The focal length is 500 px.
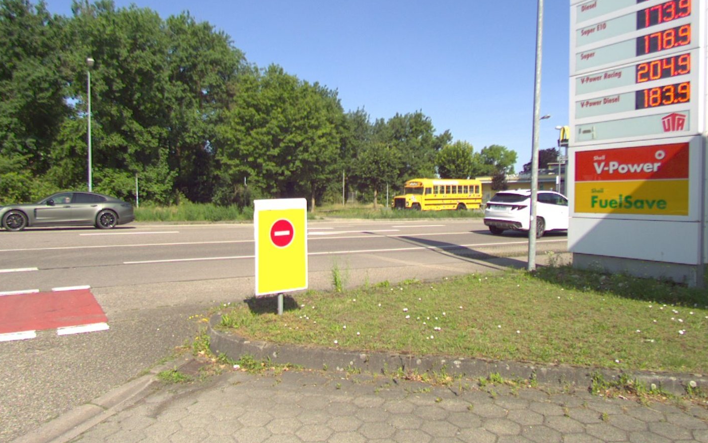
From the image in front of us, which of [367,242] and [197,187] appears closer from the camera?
[367,242]

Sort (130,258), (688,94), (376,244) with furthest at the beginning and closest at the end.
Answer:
(376,244), (130,258), (688,94)

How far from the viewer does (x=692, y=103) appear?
7500 mm

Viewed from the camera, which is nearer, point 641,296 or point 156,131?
point 641,296

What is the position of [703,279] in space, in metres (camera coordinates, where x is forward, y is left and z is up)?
(7.60, -4.98, -0.79)

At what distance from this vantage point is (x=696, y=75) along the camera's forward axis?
7.45 metres

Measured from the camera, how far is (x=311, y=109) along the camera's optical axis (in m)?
31.9

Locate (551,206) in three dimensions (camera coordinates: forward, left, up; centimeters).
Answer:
(1802, -682, 52)

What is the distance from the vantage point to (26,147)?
30041 mm

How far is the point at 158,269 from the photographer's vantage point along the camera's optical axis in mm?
8943

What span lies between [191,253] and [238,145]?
20.8m

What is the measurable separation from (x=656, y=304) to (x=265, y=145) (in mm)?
25449

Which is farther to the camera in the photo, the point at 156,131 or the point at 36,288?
the point at 156,131

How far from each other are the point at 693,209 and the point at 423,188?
32.4 meters

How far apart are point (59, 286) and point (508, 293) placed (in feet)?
21.4

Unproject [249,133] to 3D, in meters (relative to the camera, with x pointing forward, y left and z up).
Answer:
(34.13, 7.30, 5.90)

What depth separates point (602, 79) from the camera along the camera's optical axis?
8582mm

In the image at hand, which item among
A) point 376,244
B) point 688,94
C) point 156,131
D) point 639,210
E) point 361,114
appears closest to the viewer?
point 688,94

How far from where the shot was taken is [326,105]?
42.2 meters

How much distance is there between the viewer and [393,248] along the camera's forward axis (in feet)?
44.2

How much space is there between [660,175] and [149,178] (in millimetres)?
32261

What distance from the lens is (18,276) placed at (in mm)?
7791

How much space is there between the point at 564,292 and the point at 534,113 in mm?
3438
